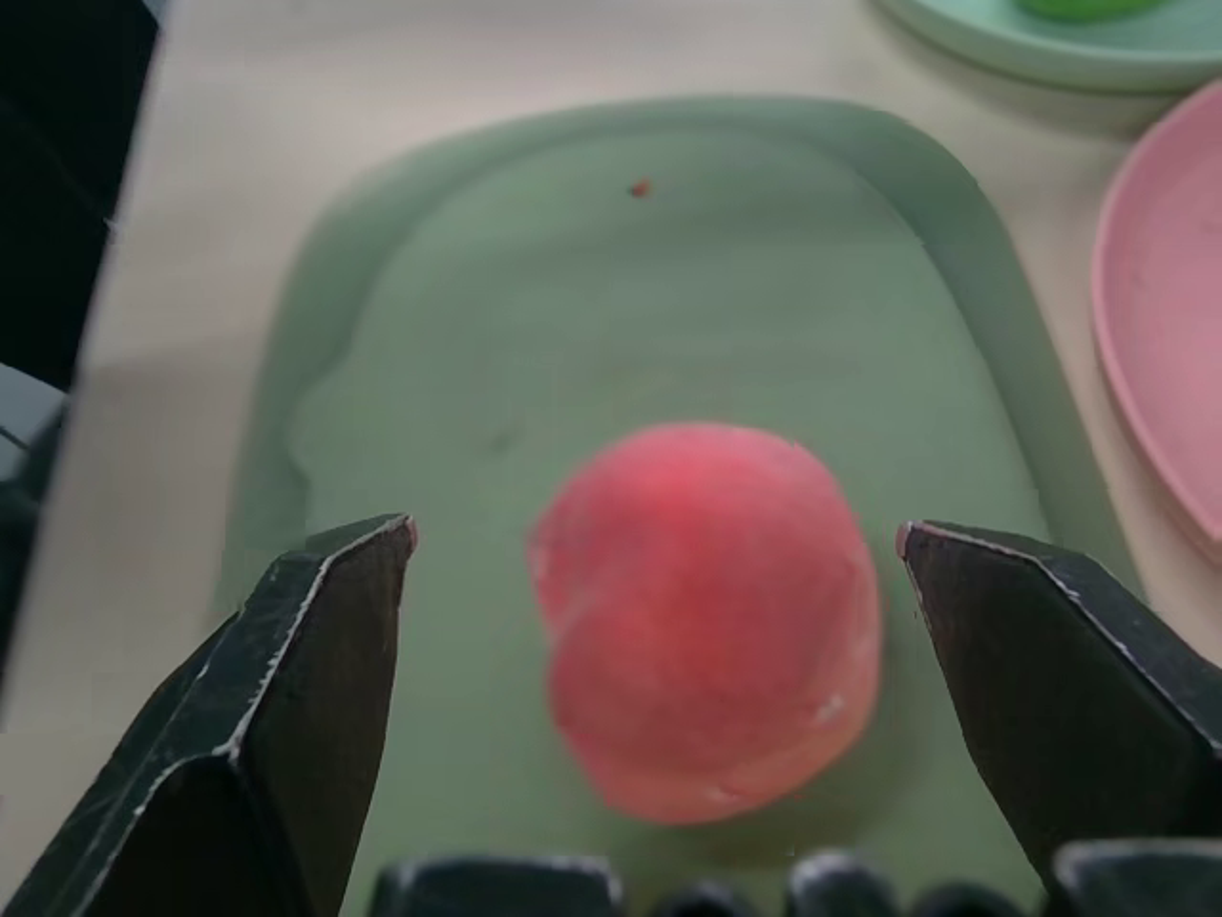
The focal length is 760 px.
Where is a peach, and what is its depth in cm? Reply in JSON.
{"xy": [709, 610], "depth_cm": 11.2}
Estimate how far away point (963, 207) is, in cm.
20.5
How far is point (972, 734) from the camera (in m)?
0.09
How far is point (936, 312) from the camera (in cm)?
19.0
